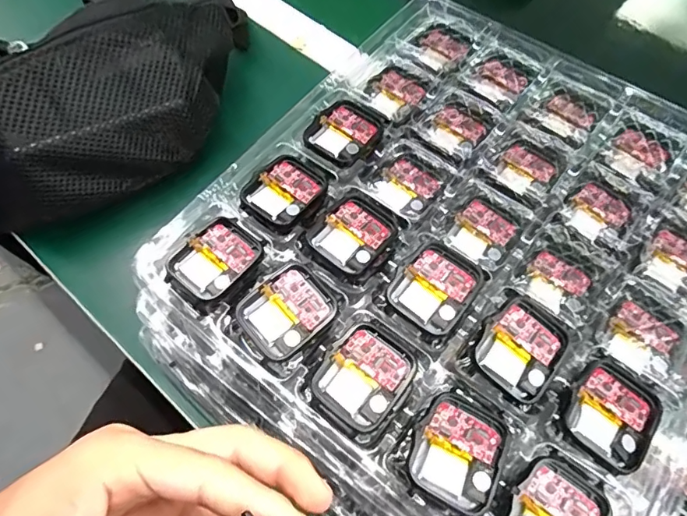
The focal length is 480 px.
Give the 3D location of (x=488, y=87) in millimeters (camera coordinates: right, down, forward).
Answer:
(97, -113, 317)

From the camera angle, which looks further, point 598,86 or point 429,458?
point 598,86

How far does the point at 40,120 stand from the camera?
0.323 m

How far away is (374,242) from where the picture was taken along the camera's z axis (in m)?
0.256

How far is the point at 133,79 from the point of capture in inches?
13.75

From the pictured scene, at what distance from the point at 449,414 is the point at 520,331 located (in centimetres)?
5.4

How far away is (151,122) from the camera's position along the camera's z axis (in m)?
0.356

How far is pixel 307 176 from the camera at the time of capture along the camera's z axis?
0.278 metres

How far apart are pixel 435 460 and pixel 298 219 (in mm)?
137

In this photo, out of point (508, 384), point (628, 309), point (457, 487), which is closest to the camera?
point (457, 487)

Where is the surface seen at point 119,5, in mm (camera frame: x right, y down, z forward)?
(-165, -185, 350)

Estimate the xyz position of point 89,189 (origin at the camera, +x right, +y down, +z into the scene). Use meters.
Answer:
(-0.189, -0.051, 0.355)

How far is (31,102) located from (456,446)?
1.112 ft

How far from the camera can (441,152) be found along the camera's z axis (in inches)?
11.68

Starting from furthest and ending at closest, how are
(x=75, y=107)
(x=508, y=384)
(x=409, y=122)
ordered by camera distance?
1. (x=75, y=107)
2. (x=409, y=122)
3. (x=508, y=384)

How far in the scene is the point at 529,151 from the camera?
298mm

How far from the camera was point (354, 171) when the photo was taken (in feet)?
0.919

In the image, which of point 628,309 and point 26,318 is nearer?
point 628,309

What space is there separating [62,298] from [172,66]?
930 mm

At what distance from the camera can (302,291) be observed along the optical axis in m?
0.237

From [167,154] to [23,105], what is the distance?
96 mm

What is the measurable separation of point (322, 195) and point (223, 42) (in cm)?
20.7

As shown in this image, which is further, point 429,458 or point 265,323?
point 265,323
